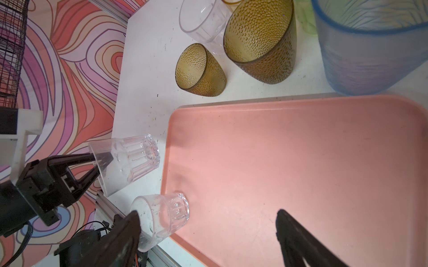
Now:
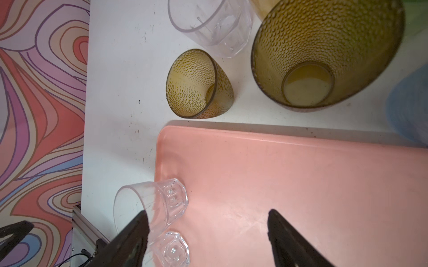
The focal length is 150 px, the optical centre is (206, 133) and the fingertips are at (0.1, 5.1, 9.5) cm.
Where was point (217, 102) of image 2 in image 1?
[209, 79]
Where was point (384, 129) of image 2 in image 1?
[328, 91]
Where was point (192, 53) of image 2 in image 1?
[193, 47]
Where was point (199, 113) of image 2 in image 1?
[195, 85]
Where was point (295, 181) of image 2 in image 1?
[268, 137]
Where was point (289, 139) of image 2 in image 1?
[262, 105]
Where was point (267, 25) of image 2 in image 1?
[233, 20]
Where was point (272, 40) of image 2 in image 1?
[241, 31]
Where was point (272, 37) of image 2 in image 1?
[240, 29]
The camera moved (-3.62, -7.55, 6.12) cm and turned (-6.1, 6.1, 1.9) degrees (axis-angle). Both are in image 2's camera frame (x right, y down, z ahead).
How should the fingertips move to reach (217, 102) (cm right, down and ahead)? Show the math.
Match in image 1: (209, 79)
Lens distortion: small, but non-square pixels can throw off triangulation
Depth ≈ 16.6 cm
Right of the camera ≈ 1.1 cm
Down from the camera ≈ -3.2 cm
From the fingertips = (right, down, depth) − fingertips = (1.1, -3.2, 16.6) − (0.1, 5.1, 9.5) = (1.0, -8.3, 7.1) cm
Would closing now pinch that exact spot? no
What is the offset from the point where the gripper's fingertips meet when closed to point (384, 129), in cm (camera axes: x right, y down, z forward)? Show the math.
Match in image 1: (328, 91)
Lens distortion: small
Without the rotation = (328, 91) rotated by (6.1, -6.1, -1.9) degrees = (306, 73)
Disparity in x = 306 − 384 = -78 px
Pixels from centre = 306 − 206 = 100 px
Depth = (focal length × move right − pixels from centre × move ahead) ÷ disparity = (150 × (-3.62) − 100 × 6.12) ÷ (-78) = (-543 − 612) ÷ (-78) = -1155 ÷ (-78) = 14.8 cm
Right of the camera ≈ 17.7 cm
Down from the camera ≈ -0.3 cm
From the fingertips = (right, down, depth) − fingertips = (17.7, -0.3, 14.8) − (0.1, 5.1, 9.5) = (17.6, -5.4, 5.3) cm
Would closing now pinch that exact spot? no
